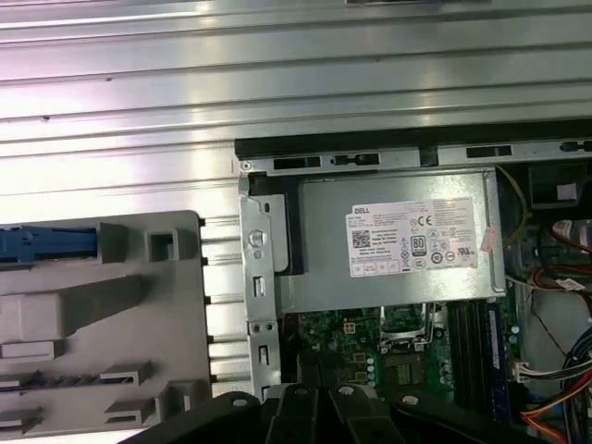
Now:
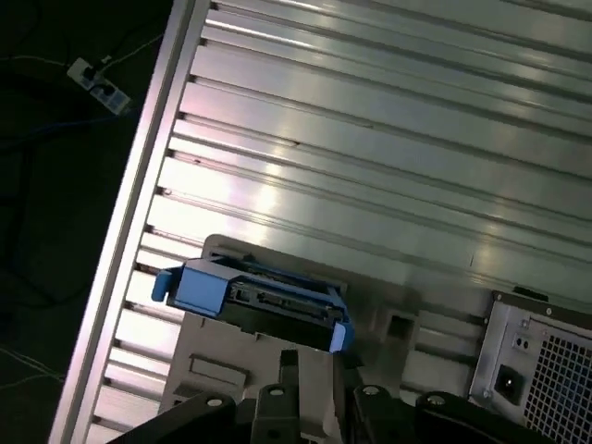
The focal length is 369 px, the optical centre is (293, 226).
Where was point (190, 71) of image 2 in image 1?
out of view
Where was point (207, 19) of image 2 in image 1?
out of view
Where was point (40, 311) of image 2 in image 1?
out of view
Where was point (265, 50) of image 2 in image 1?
out of view
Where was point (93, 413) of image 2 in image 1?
out of view
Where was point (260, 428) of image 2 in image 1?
on the gripper
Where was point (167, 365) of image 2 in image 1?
out of view
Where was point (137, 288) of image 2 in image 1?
out of view
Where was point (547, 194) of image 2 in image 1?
[280, 85]
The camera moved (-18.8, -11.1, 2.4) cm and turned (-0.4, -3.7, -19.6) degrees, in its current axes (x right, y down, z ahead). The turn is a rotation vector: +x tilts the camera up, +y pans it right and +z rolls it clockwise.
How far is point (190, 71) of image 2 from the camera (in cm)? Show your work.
Same point in image 1: out of view, so can't triangulate
Estimated depth ≈ 37.5 cm
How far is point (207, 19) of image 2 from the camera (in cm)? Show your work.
Same point in image 1: out of view, so can't triangulate
Estimated depth ≈ 37.7 cm
